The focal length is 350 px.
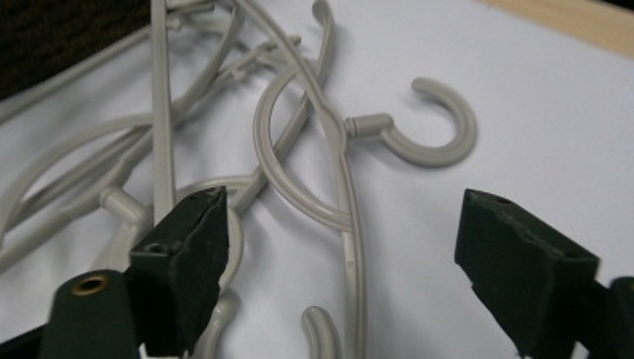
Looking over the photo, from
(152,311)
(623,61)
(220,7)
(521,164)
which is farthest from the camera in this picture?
(220,7)

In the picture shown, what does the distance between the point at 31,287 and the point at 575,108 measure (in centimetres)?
33.0

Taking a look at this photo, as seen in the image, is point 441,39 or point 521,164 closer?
point 521,164

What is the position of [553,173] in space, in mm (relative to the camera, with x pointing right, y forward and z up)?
(129, 192, 3)

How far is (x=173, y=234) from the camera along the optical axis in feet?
0.24

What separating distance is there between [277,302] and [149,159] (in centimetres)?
12.9

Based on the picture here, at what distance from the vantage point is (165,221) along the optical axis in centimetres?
8.0

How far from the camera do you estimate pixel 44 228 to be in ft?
0.54

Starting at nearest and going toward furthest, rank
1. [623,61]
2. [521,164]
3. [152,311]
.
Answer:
[152,311], [521,164], [623,61]

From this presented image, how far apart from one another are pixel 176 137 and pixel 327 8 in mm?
151

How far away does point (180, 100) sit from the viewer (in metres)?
0.22

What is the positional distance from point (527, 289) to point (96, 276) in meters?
0.09

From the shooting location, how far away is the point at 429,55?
0.845 feet

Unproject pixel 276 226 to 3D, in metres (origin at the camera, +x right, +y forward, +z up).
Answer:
(-0.022, 0.188, -0.026)

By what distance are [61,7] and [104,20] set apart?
0.03 metres

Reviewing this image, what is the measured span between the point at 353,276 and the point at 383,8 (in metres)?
0.23

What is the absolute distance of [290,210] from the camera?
193mm

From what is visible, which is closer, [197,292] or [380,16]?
[197,292]

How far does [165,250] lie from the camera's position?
6.9 centimetres

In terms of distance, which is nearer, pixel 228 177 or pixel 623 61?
pixel 228 177

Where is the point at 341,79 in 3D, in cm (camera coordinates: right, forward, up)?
(1.8, 25.1, 7.2)

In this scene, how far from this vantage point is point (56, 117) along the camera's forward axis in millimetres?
257

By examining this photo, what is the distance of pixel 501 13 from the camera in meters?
0.28
